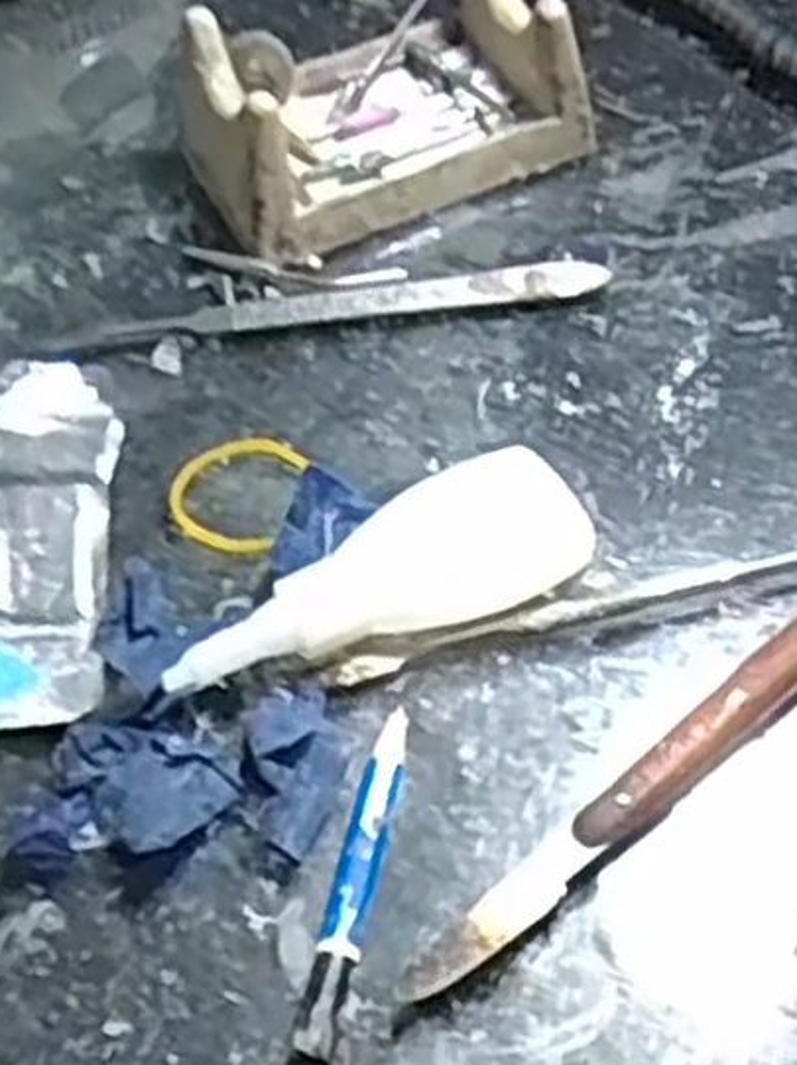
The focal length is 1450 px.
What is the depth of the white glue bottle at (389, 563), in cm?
29.6
